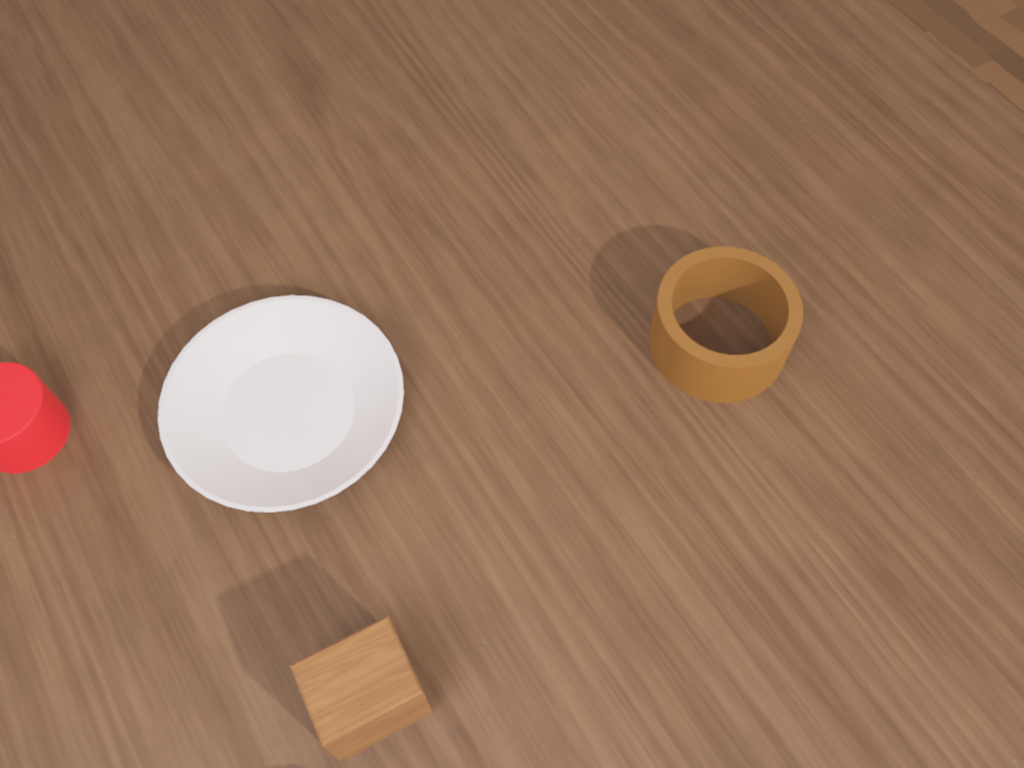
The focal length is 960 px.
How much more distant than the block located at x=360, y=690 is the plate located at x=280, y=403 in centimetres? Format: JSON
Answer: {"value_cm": 14.7}
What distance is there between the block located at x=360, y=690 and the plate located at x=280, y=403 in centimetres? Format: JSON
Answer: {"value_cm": 22.0}
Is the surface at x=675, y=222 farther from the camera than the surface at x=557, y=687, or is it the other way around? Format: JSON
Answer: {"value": "surface at x=675, y=222"}
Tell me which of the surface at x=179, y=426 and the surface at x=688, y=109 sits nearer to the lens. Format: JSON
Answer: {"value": "surface at x=179, y=426"}
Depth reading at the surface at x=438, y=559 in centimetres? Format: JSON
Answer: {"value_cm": 59.4}
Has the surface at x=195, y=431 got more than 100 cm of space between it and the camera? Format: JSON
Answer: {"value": false}
